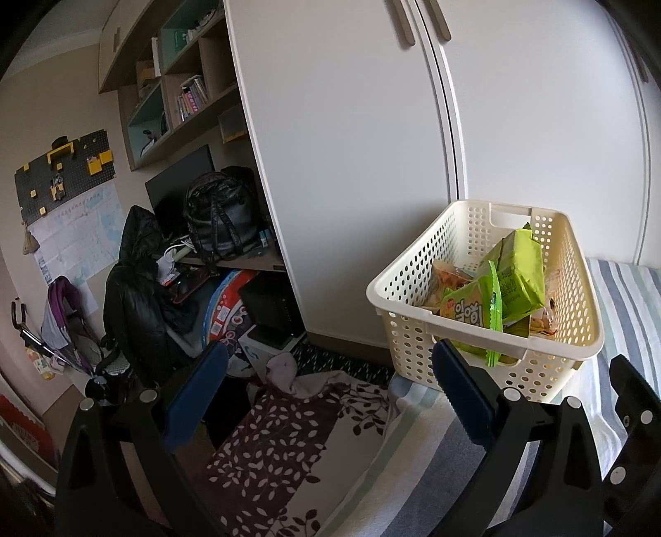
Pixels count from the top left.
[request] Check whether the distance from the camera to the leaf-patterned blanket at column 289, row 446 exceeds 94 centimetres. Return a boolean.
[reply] False
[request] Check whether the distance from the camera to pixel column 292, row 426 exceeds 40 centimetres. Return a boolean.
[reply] True
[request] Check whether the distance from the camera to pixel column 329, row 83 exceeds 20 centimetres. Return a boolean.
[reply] True
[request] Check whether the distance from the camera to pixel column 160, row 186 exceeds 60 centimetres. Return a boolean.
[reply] True
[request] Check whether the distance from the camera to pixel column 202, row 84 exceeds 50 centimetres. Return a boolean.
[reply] True
